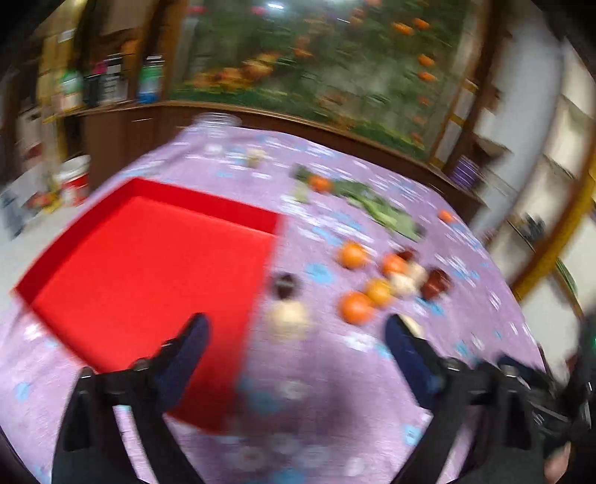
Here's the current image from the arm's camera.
Operator: Of the two, point (143, 132) and point (168, 368), which one is farther back?
Robot: Point (143, 132)
Operator: What's the distance between point (470, 215) and point (398, 431)? In inches, please.
Robot: 71.8 in
Operator: Please tell me the depth of point (168, 333) as seen from the camera. In inches, please.
Robot: 6.1 in
Operator: Point (470, 215): less than 30 in from camera? Yes or no?
Robot: No
Operator: I need to know which of point (398, 431) and point (176, 235) is farther from the camera.
Robot: Point (176, 235)
